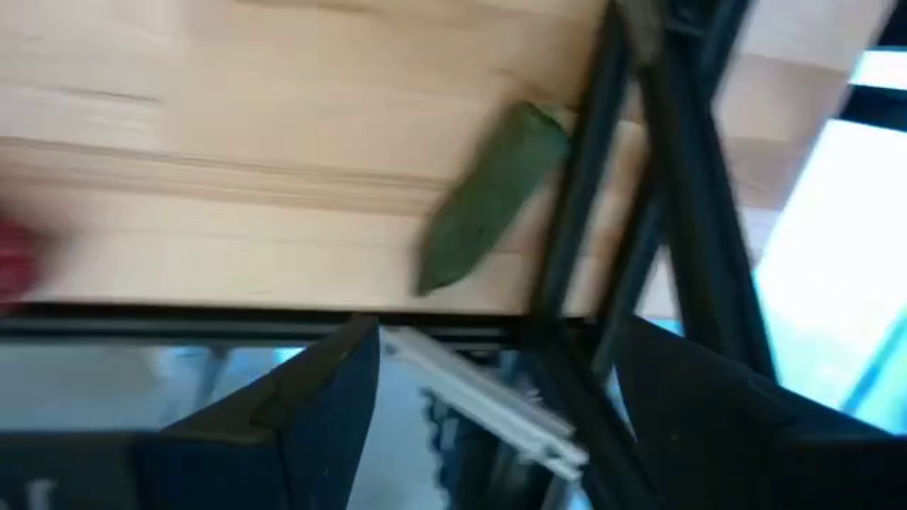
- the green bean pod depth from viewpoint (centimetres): 24.7
